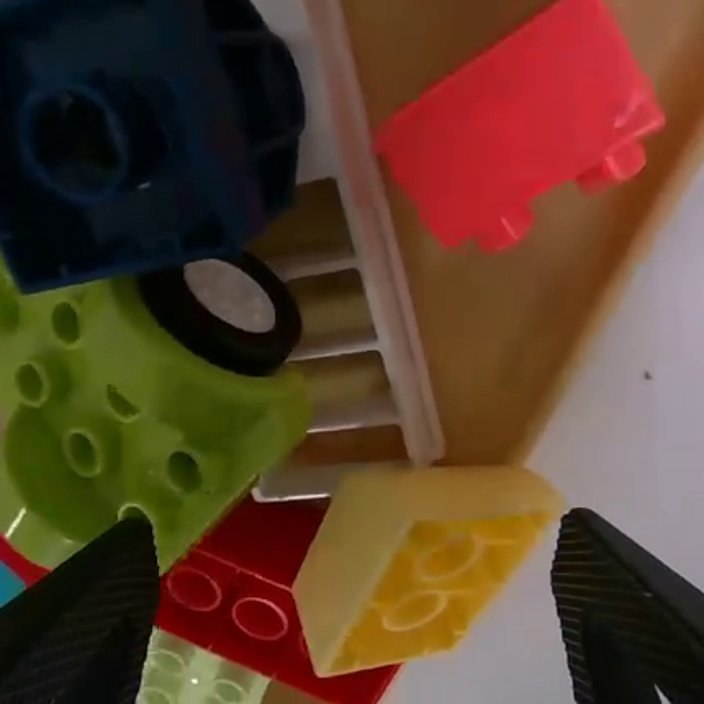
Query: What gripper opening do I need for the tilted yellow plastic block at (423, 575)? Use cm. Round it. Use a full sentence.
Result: A gripper closing on the tilted yellow plastic block at (423, 575) needs an opening of about 5 cm.
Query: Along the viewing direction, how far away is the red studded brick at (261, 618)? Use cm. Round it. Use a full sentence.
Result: The distance between the lens and the red studded brick at (261, 618) is 14 cm.
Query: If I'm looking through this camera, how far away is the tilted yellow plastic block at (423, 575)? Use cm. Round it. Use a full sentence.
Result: The distance from the camera to the tilted yellow plastic block at (423, 575) is 11 cm.
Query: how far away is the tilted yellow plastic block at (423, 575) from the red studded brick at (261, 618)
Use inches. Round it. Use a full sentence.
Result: The Euclidean distance from the red studded brick at (261, 618) to the tilted yellow plastic block at (423, 575) measures 2 in.
